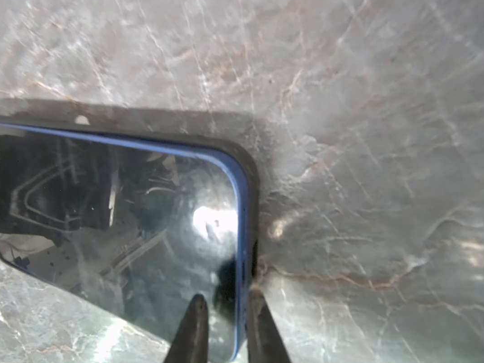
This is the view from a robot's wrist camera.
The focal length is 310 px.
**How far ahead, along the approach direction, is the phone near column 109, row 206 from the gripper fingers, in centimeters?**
3 centimeters

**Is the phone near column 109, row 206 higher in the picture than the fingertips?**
yes

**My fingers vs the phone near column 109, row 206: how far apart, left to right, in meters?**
left: 0.04 meters

